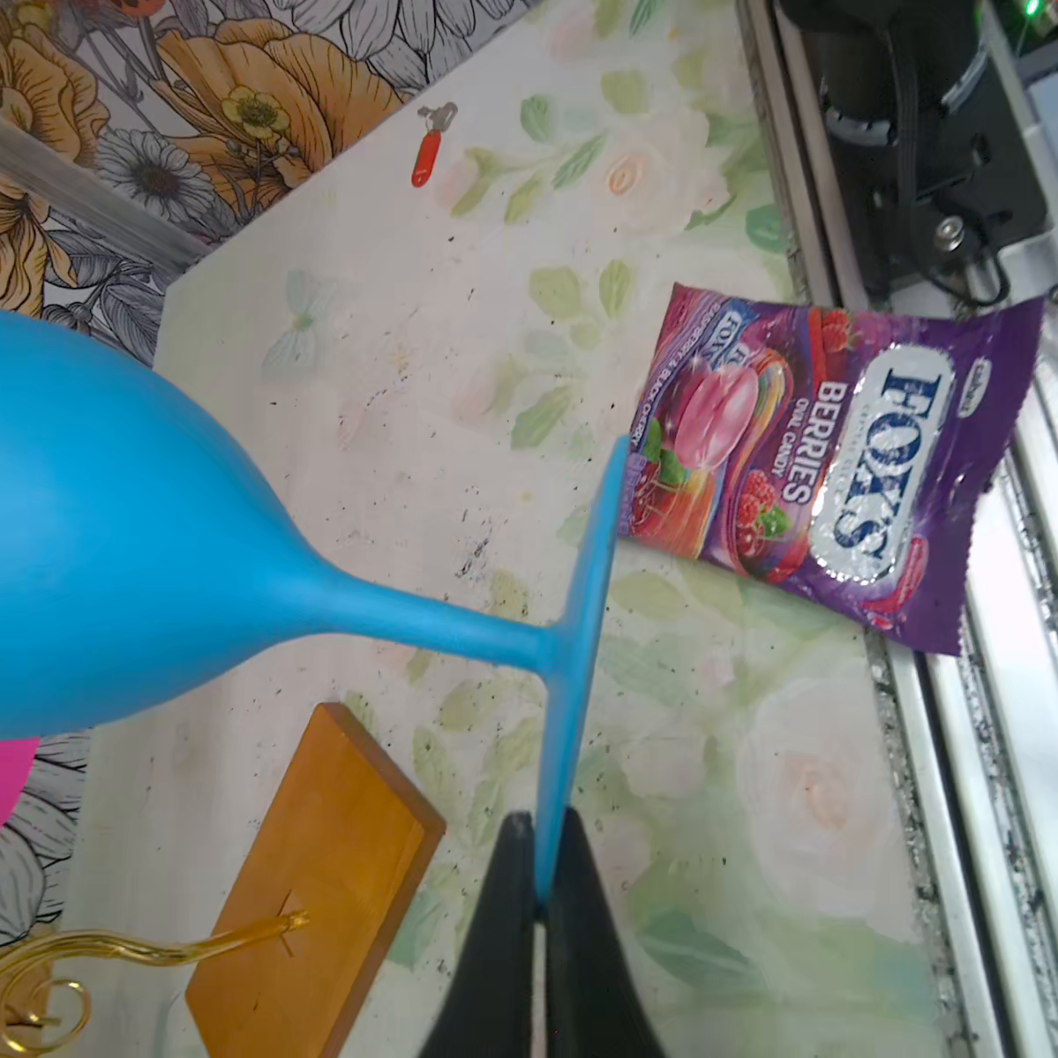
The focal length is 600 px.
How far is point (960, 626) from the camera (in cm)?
21.9
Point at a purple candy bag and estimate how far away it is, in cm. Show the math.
Pixel: (820, 435)
Opposite edges: (647, 385), (989, 477)
Span in the image = √((989 − 647)² + (477 − 385)²) = 354 px
Physical span ≈ 15.3 cm
Distance = focal length × physical span ÷ span in the image = 600 × 15.3 ÷ 354 = 25.9 cm
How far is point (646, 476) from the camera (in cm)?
30.4
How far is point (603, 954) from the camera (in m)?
0.067
